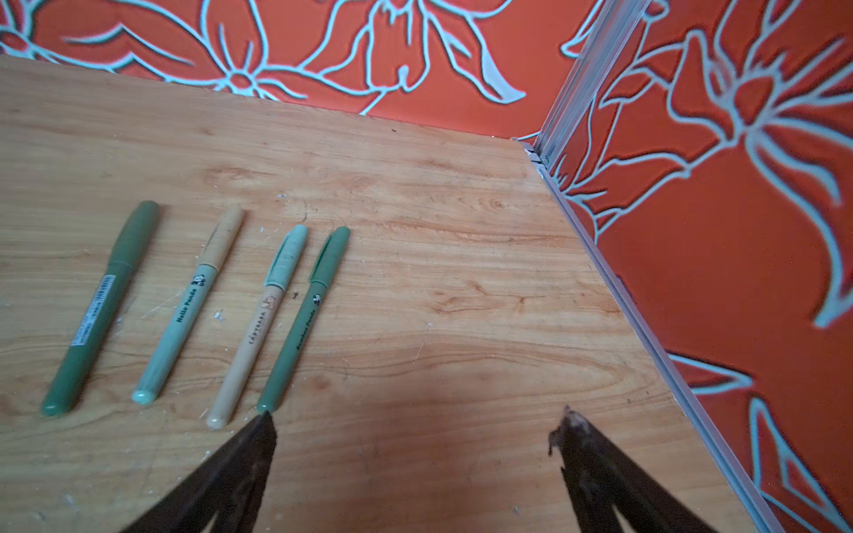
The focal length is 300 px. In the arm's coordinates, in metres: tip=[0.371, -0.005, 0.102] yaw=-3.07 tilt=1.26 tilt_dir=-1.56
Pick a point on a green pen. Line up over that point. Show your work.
Green pen: at (330, 256)
Spot straight below the gripper: (387, 487)
Offset right in the picture ≈ -0.056 m
Offset up in the picture ≈ 0.131 m
Picture right, in the arm's axes = (cos(yaw), sin(yaw)) = (cos(-3.07), sin(-3.07)) = (-0.997, -0.072)
Picture up, in the arm's axes = (-sin(yaw), cos(yaw)) = (0.072, -0.997)
Move = offset right × picture right + offset up × picture up = -0.056 × (-0.997, -0.072) + 0.131 × (0.072, -0.997) = (0.065, -0.127) m
Target = tip + move = (0.371, -0.005) + (0.065, -0.127) = (0.436, -0.132) m
Length of the move = √(0.065² + (-0.127)²) = 0.143 m
Lined up already (within 0.02 m)? 0.143 ≥ 0.02, so no
